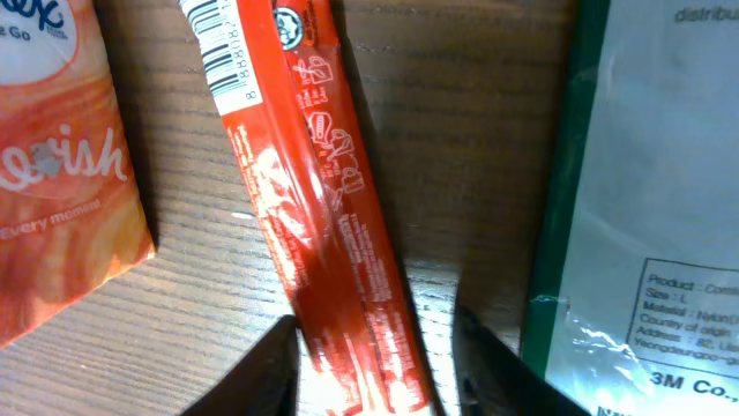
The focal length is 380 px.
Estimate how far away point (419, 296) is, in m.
0.096
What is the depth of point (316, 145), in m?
0.080
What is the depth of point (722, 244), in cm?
6.9
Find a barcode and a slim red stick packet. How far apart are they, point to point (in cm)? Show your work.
Barcode: pixel (224, 71), depth ≈ 7.6 cm
Slim red stick packet: pixel (270, 51), depth ≈ 7.4 cm
Offset in the image plane ≈ 1.0 cm
Depth offset = 7.6 - 7.4 = 0.2 cm
Straight-line distance = sqrt(offset in the image plane^2 + depth offset^2) = sqrt(1.0^2 + 0.2^2) = 1.0 cm
